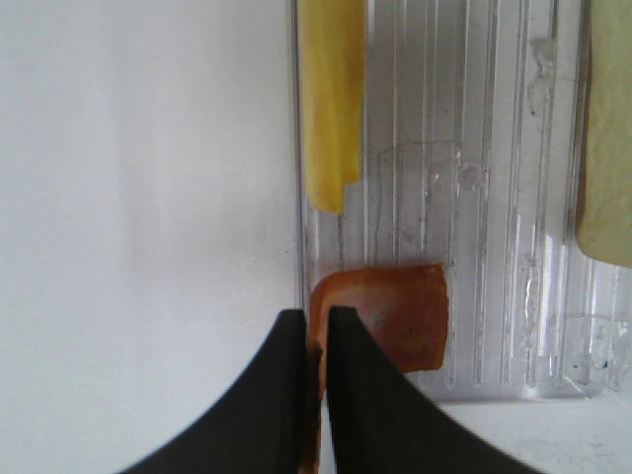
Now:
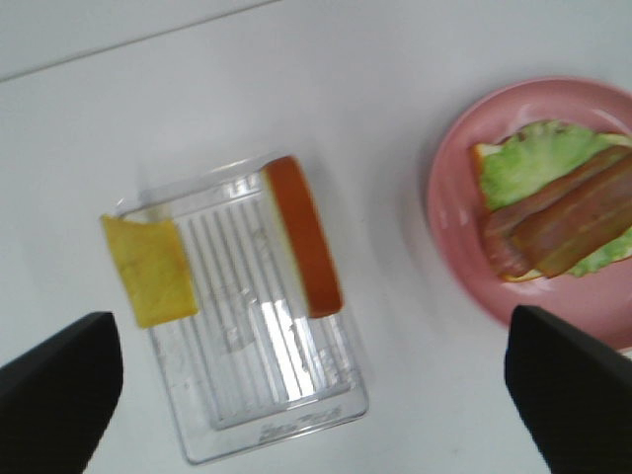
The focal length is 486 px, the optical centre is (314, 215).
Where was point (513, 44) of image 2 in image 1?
out of view
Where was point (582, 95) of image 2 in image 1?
out of view
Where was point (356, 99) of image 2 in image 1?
out of view
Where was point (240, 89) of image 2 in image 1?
out of view
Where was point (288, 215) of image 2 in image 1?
out of view
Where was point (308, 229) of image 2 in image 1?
out of view
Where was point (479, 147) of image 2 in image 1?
out of view
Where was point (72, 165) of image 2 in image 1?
out of view
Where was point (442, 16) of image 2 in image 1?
out of view
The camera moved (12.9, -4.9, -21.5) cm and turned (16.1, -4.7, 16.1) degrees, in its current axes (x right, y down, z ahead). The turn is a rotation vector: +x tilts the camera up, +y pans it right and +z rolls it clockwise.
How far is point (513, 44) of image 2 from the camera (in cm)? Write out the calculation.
In image 1: out of view, so can't triangulate
Estimated depth ≈ 41.4 cm
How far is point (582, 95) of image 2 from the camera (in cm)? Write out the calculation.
In image 1: out of view, so can't triangulate
Estimated depth ≈ 38.0 cm
